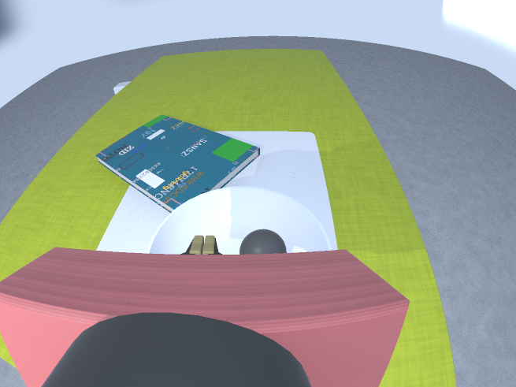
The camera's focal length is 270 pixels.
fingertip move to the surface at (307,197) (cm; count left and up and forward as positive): (-11.6, 0.9, 15.3)
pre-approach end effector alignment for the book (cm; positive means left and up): (5.3, 5.3)
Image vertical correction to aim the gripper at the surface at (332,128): up
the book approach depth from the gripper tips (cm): 22.2
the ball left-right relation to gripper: right
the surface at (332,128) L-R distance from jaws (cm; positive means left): -20.4
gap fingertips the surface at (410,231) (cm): 24.7
